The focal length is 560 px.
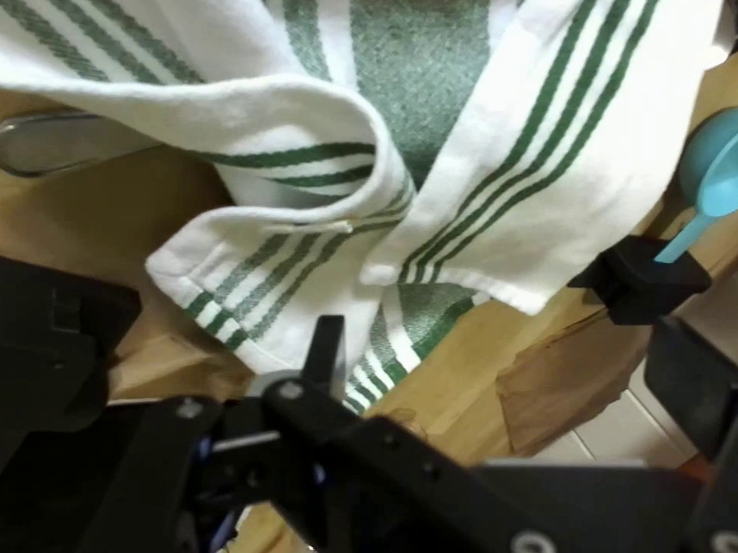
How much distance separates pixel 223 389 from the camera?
11.80 inches

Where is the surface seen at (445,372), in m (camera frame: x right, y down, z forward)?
(0.057, 0.072, 0.420)

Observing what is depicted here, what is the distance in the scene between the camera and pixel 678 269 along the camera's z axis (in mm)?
384

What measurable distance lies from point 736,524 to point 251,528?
1.456 feet

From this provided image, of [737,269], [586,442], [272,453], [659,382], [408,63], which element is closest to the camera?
[272,453]

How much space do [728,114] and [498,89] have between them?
0.20 m

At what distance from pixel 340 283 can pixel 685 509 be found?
198mm

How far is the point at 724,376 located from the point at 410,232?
0.14 m

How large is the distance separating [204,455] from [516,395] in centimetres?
43.0

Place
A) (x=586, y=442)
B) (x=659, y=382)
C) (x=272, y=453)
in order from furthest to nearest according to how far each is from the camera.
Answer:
(x=586, y=442), (x=659, y=382), (x=272, y=453)

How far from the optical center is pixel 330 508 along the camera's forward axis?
98mm

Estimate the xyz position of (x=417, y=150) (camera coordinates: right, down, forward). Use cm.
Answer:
(2.0, -5.3, 23.5)

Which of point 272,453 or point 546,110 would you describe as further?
point 546,110

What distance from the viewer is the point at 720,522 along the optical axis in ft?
0.23

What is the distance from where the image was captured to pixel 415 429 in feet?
1.47

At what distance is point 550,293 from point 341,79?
0.19 m

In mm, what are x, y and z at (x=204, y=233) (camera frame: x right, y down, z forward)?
(-64, -17, 224)

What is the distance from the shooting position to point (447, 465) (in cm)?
8.7

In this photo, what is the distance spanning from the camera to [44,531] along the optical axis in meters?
0.32

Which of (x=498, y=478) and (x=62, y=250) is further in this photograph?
(x=62, y=250)

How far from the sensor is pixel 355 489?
0.09 metres

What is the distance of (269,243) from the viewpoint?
23.4cm

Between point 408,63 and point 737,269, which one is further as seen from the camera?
point 737,269
